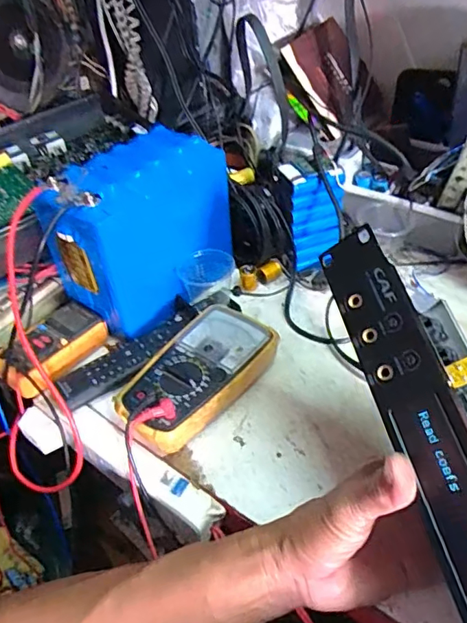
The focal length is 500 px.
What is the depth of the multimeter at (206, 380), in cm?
49.3
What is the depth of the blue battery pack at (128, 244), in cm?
56.3
